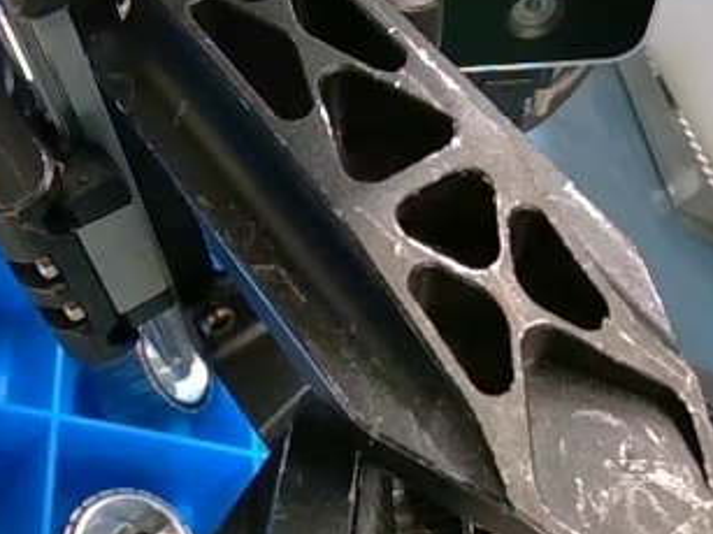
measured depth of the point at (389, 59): 0.082 m.
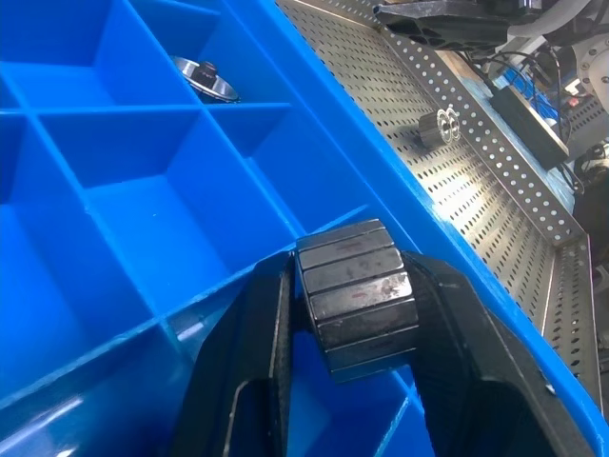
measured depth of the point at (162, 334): 0.085 m.
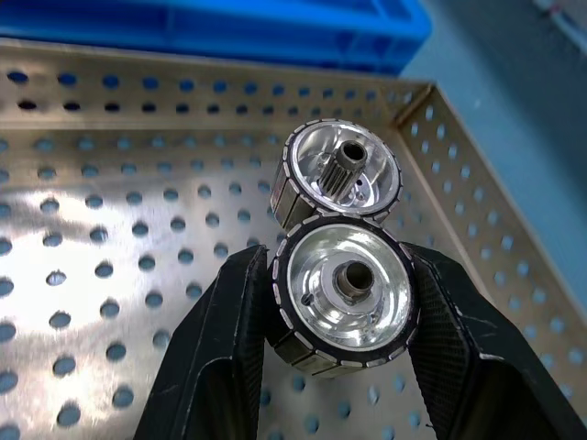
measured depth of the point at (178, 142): 0.164 m.
